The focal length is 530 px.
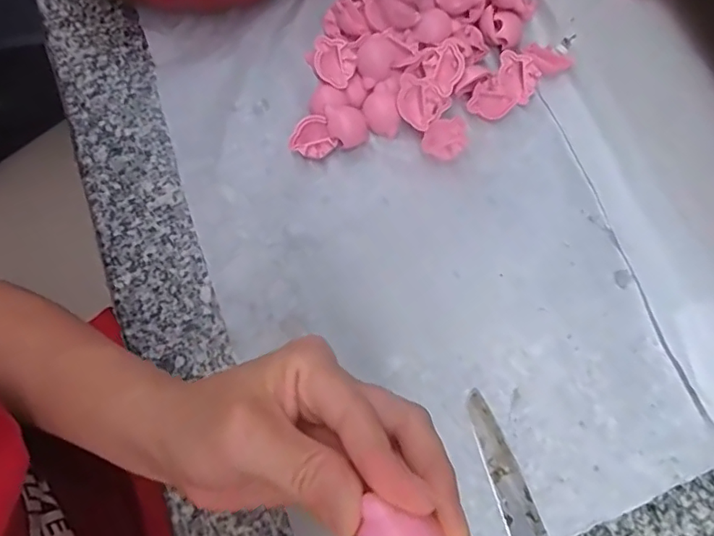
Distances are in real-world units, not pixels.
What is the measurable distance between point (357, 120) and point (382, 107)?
0.020m

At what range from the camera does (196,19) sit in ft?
1.262

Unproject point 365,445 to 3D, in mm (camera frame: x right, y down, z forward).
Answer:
(3, 60, 187)

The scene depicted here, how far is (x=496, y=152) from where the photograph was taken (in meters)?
0.365

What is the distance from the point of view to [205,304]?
1.121ft

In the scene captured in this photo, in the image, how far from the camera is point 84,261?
1.467 m

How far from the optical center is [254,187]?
35.5 centimetres

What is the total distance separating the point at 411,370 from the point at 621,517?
0.147 m

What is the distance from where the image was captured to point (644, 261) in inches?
13.79

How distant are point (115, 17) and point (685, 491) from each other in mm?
503

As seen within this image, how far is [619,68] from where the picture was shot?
0.378 metres

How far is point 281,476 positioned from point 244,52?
0.299m

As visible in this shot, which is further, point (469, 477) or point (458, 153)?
point (458, 153)

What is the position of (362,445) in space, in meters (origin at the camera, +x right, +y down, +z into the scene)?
(0.002, 0.061, 0.187)

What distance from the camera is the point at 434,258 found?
342mm

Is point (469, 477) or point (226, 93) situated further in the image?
point (226, 93)

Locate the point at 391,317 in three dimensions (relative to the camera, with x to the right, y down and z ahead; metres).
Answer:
(0.021, 0.031, 0.340)

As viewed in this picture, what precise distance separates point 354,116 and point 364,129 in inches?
0.48

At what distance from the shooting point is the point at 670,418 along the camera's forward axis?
1.113 ft

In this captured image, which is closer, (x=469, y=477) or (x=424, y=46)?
(x=469, y=477)

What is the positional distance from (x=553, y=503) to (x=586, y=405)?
2.39 inches
